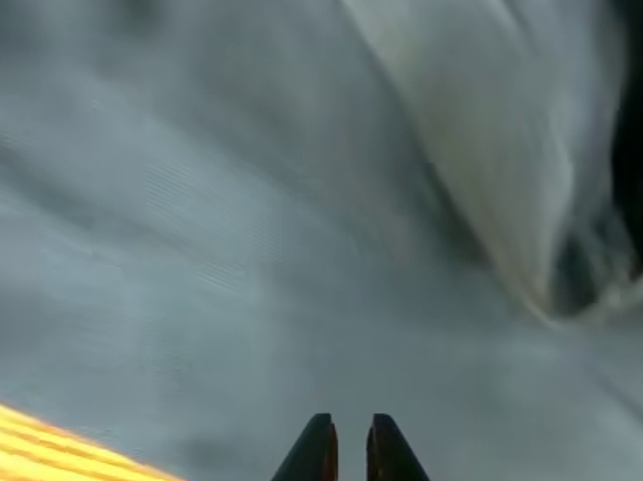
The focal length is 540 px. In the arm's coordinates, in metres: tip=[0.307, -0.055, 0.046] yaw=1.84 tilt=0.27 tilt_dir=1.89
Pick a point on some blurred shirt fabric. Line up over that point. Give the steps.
Blurred shirt fabric: pixel (241, 200)
Where the gripper would land: (292, 270)
Offset right in the picture ≈ -0.012 m
Offset up in the picture ≈ 0.022 m
Picture right, in the arm's axes = (cos(yaw), sin(yaw)) = (cos(1.84), sin(1.84)) = (-0.266, 0.964)
Picture up, in the arm's axes = (-sin(yaw), cos(yaw)) = (-0.964, -0.266)
Move = offset right * picture right + offset up * picture up = -0.012 * (-0.266, 0.964) + 0.022 * (-0.964, -0.266) = (-0.018, -0.017) m
Goal = tip + move = (0.307, -0.055) + (-0.018, -0.017) = (0.289, -0.072) m
Length of the move = sqrt((-0.018)^2 + (-0.017)^2) = 0.025 m
Lined up before the move (within 0.02 m)? 0.025 >= 0.02, so no
